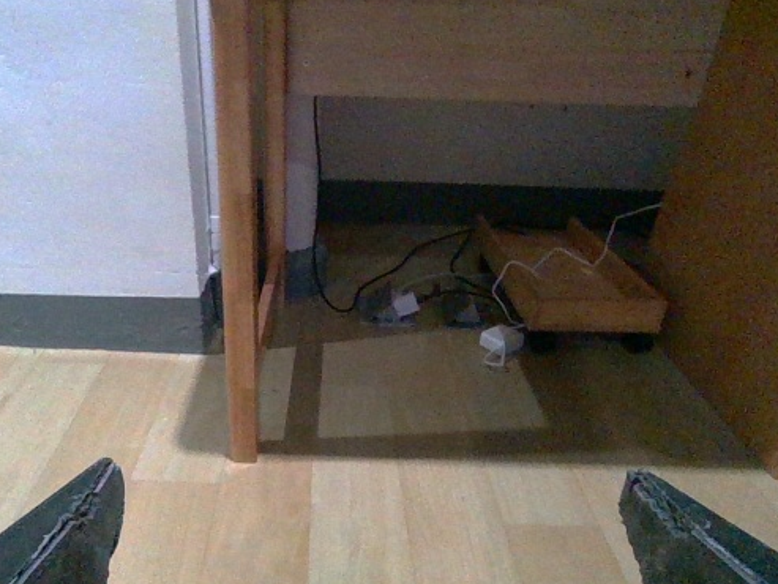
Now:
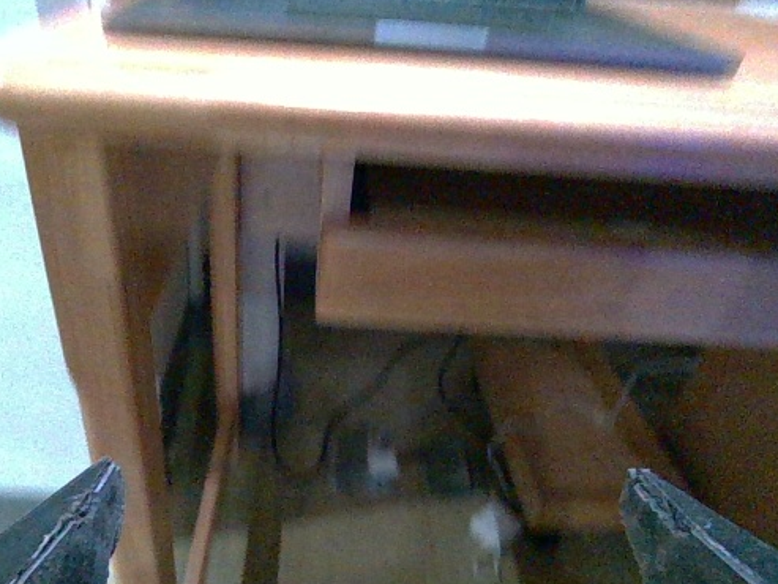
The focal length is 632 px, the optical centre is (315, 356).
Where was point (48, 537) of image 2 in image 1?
on the gripper
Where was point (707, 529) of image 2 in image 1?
on the gripper
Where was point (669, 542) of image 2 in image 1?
on the gripper
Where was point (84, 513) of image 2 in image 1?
on the gripper
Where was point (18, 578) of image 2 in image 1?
on the gripper
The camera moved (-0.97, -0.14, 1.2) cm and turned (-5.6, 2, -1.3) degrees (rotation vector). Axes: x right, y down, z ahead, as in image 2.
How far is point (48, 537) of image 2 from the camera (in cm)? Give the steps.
In image 1: it moves with the camera, so can't triangulate
Depth ≈ 7.8 cm
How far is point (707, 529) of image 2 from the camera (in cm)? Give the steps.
In image 1: it moves with the camera, so can't triangulate
Depth ≈ 8.3 cm
